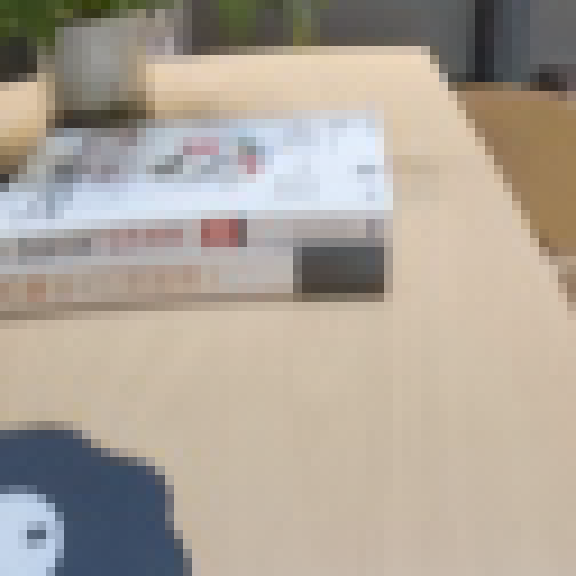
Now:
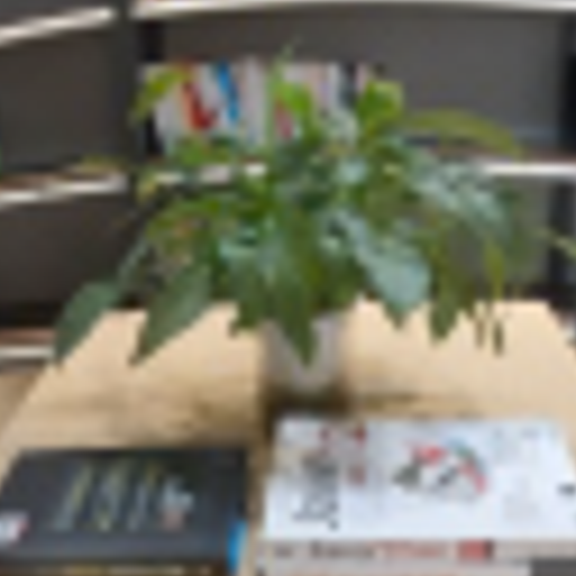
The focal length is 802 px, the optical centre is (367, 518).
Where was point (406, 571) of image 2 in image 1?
[138, 267]
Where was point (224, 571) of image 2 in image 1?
out of view
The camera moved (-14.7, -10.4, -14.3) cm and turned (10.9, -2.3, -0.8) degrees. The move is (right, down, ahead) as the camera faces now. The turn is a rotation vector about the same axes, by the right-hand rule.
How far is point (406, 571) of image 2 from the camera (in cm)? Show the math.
In image 1: (138, 267)
Lens distortion: too large to triangulate
Estimated depth ≈ 61.6 cm
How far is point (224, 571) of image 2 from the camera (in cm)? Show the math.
In image 1: out of view, so can't triangulate
Estimated depth ≈ 63.6 cm
